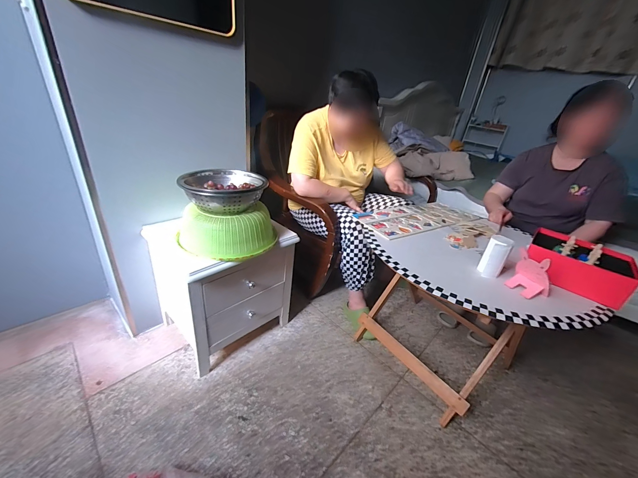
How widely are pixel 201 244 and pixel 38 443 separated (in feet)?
2.564

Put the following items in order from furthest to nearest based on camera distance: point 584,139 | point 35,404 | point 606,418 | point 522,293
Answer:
point 584,139
point 606,418
point 35,404
point 522,293

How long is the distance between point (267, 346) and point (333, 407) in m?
0.369

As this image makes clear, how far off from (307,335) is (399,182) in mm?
800

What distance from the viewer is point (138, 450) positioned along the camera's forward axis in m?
0.839

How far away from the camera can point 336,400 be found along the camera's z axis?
1.032 meters

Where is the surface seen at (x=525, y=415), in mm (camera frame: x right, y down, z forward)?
(791, 676, 1060)

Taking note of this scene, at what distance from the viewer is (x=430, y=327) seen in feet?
4.585

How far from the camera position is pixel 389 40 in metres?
2.100

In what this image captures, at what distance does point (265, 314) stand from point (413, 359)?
62.9cm

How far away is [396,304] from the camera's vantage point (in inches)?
60.74

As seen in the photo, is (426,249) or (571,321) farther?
(426,249)

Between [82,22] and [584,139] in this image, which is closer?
[82,22]

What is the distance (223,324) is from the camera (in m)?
1.016

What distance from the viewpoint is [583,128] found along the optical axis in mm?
1168

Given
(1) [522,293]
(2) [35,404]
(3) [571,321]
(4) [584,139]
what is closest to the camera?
(3) [571,321]

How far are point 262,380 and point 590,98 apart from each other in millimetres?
1757

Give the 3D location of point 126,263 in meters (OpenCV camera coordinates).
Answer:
(-0.748, 0.096, 1.072)

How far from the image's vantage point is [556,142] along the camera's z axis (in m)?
1.254

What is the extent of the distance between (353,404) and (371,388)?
0.338 feet

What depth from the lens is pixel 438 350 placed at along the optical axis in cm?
128.8

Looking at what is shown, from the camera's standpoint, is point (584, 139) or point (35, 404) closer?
point (35, 404)

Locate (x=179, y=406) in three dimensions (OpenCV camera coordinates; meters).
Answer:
(-0.482, 0.580, 0.954)
